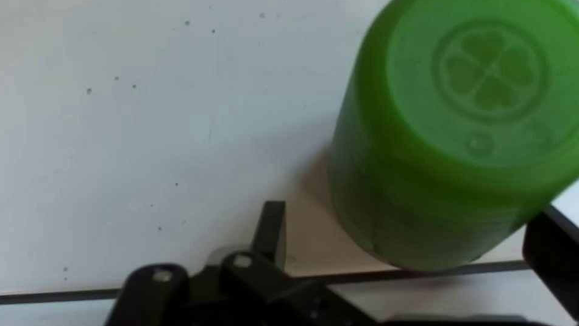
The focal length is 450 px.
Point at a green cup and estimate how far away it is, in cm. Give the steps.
Position in the image: (479, 109)
Edges: (377, 16), (542, 207)
Size in the image = √((542 − 377)² + (207 − 16)²) = 252 px
True size ≈ 5.3 cm
Depth = focal length × true size ÷ size in the image = 450 × 5.3 ÷ 252 = 9.5 cm
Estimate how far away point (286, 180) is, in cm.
19.3
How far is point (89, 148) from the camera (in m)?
0.205
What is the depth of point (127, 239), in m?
0.192
